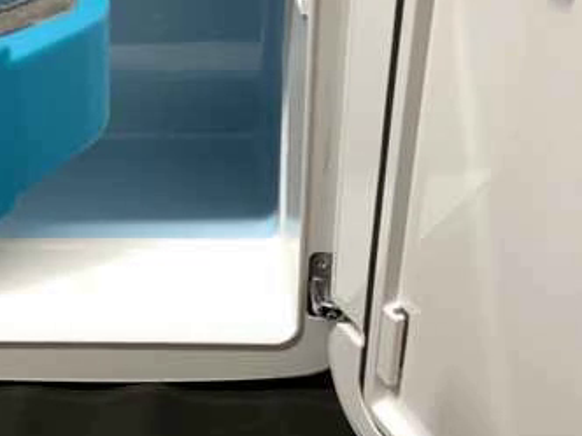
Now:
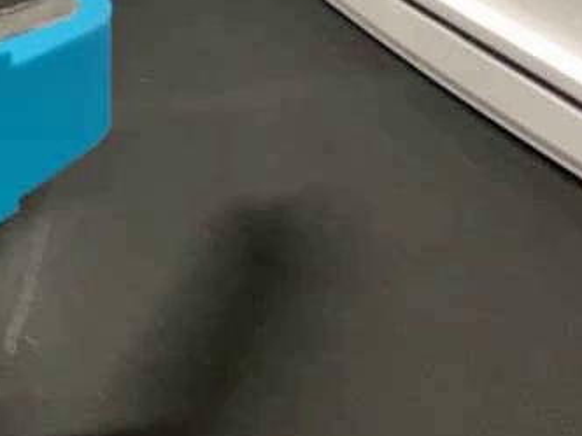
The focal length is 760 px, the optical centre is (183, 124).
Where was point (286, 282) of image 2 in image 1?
out of view
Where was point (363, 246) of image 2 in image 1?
out of view
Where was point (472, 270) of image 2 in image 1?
out of view
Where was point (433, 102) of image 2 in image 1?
out of view
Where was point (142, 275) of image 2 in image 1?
out of view
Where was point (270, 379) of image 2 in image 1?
out of view
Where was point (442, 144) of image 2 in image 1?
out of view
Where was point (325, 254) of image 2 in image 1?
out of view
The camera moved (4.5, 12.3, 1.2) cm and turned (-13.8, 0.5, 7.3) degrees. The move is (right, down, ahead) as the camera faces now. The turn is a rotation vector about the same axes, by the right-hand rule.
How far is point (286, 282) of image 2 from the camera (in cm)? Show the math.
Match in image 1: out of view, so can't triangulate
Estimated depth: about 21.5 cm
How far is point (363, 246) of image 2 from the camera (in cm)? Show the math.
Match in image 1: out of view, so can't triangulate
Estimated depth: about 22.2 cm
